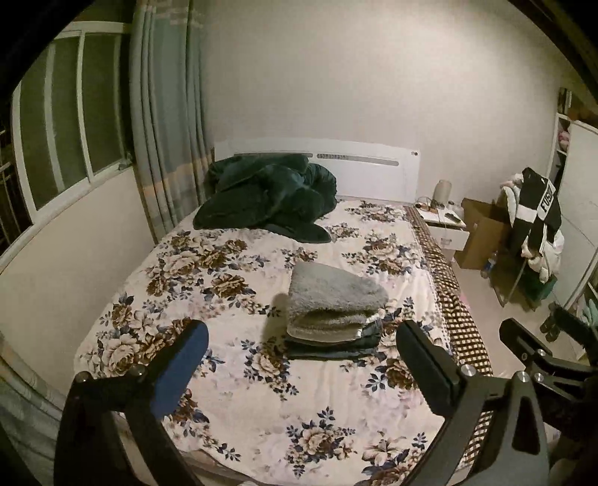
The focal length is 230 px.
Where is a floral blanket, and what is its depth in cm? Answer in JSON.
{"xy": [281, 421], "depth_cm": 59.0}
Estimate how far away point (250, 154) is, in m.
2.102
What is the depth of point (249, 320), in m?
0.924
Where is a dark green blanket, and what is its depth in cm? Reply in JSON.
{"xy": [277, 193], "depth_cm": 146.3}
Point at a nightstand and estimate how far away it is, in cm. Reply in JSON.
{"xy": [451, 235], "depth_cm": 181.9}
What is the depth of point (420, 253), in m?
1.329
